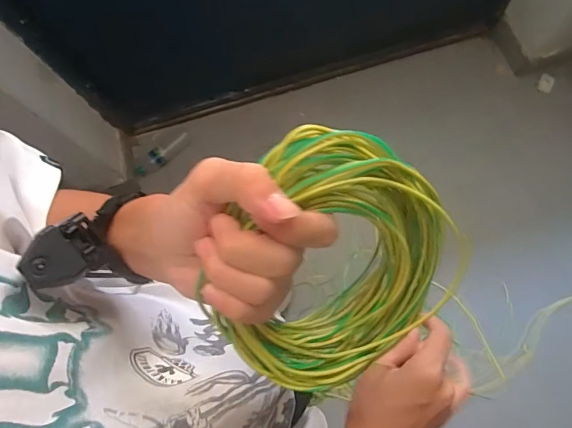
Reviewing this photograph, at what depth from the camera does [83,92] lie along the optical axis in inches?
50.01

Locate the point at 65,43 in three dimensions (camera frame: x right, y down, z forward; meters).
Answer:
(-0.592, -0.459, 1.129)

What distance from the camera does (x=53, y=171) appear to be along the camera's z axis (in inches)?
14.28

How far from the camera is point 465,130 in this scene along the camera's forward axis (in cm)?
189.8

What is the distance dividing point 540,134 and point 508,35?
44.6cm

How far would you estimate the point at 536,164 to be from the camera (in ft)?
5.958

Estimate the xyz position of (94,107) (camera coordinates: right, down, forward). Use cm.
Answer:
(-61.3, -34.2, 135.0)

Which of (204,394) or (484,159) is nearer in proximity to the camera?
(204,394)

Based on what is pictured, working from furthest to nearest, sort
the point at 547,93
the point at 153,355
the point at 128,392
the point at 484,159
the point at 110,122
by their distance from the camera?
1. the point at 484,159
2. the point at 547,93
3. the point at 110,122
4. the point at 153,355
5. the point at 128,392

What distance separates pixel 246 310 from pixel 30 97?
1.092m

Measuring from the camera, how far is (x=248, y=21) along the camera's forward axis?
1410 mm

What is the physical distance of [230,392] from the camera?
286 millimetres

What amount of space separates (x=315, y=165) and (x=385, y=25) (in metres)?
1.549

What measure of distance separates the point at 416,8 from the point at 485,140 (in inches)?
27.62

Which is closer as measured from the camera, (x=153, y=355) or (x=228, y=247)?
(x=228, y=247)

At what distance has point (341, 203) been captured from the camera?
8.08 inches

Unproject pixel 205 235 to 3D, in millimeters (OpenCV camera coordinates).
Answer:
(-41, 11, 213)

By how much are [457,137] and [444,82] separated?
277 millimetres

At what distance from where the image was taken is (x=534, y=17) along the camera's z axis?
144.7 centimetres

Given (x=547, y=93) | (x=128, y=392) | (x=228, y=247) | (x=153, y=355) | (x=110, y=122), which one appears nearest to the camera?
(x=228, y=247)

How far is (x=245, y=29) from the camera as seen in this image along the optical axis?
4.649 feet

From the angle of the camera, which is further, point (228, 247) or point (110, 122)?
point (110, 122)

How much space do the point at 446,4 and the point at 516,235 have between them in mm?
1066
